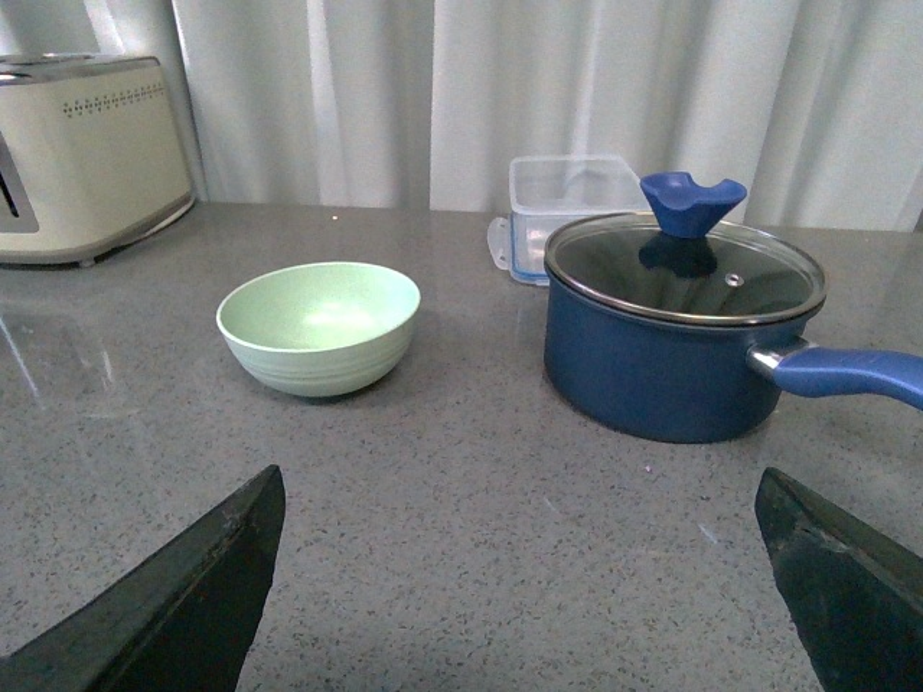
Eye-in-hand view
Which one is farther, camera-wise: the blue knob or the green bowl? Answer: the green bowl
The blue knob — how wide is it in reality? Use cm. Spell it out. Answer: five centimetres
